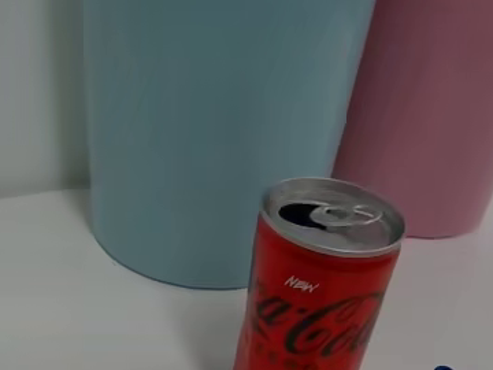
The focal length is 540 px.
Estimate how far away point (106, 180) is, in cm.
30.5
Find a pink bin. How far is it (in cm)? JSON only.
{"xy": [475, 41], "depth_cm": 31.4}
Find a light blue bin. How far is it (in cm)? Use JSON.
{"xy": [229, 28], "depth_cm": 23.6}
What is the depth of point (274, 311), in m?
0.19
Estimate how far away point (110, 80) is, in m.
0.27
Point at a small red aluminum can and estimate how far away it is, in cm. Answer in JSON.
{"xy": [315, 317], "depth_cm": 18.5}
